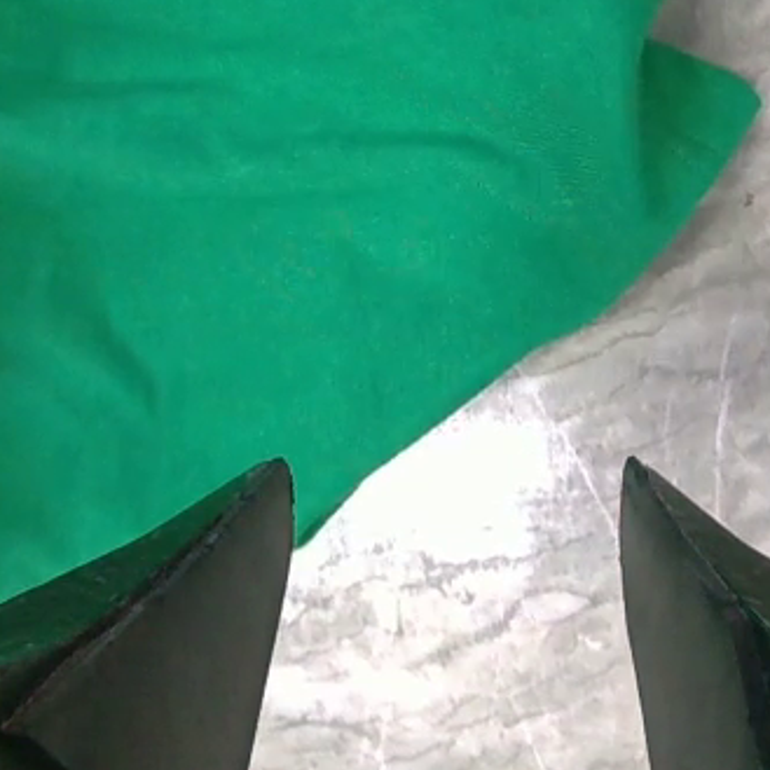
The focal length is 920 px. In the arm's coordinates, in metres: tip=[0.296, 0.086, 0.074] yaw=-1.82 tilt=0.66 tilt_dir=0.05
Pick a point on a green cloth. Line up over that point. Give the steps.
Green cloth: at (176, 150)
Where the gripper would land: (529, 387)
Gap right in the image: about -0.080 m
Gap up in the image: about 0.053 m
Image right, in the arm's axes = (cos(yaw), sin(yaw)) = (cos(-1.82), sin(-1.82)) = (-0.247, -0.969)
Image up, in the arm's axes = (-sin(yaw), cos(yaw)) = (0.969, -0.247)
Move = gap right * image right + gap up * image up = -0.080 * (-0.247, -0.969) + 0.053 * (0.969, -0.247) = (0.071, 0.064) m
Goal = tip + move = (0.296, 0.086) + (0.071, 0.064) = (0.367, 0.150) m
Distance to move = sqrt(0.071^2 + 0.064^2) = 0.096 m
Lined up before the move (within 0.02 m)? 0.096 >= 0.02, so no
